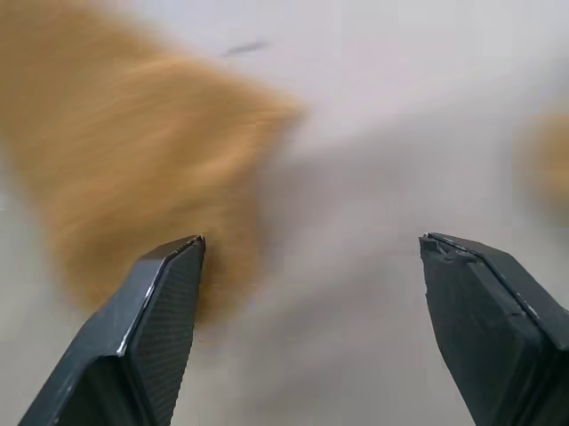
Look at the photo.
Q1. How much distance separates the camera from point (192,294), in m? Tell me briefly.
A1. In this image, the depth of point (192,294) is roughly 0.088 m.

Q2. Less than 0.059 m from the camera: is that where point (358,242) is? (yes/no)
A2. no

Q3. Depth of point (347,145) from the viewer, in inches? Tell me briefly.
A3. Point (347,145) lies at roughly 5.0 in from the camera.

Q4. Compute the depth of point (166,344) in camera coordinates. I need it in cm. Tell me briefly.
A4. Seen from the camera, point (166,344) lies at a depth of 7.0 cm.

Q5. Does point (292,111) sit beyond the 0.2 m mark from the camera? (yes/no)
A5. no

